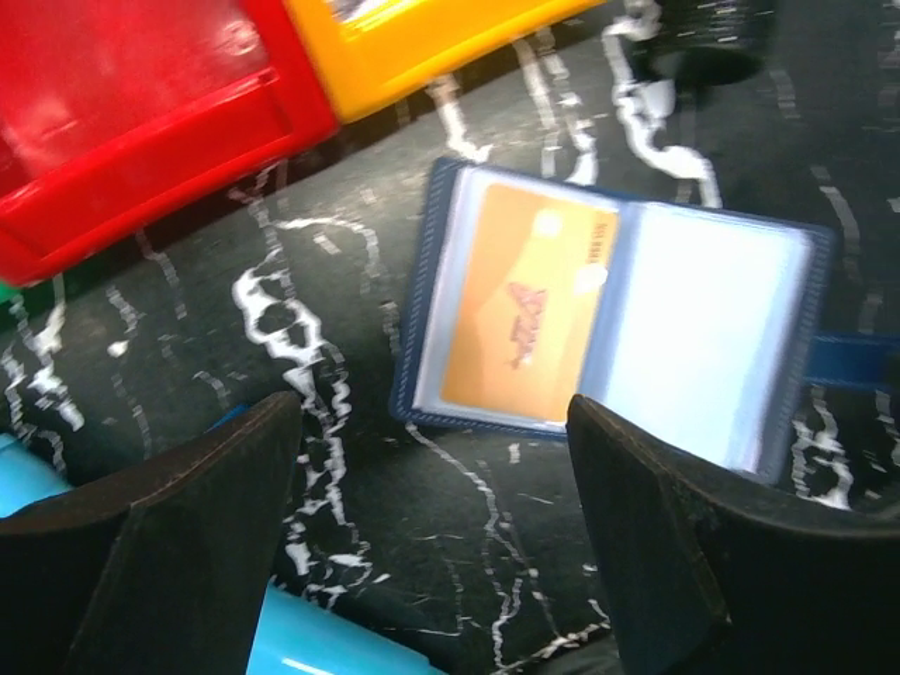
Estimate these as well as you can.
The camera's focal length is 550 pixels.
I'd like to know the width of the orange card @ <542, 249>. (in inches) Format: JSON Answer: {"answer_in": 2.1}
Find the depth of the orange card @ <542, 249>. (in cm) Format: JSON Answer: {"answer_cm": 21.5}
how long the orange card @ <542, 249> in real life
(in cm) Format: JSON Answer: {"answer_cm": 8.6}
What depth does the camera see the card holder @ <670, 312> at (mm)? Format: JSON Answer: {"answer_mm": 215}
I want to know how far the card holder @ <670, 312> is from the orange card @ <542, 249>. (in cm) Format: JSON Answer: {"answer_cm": 5.6}
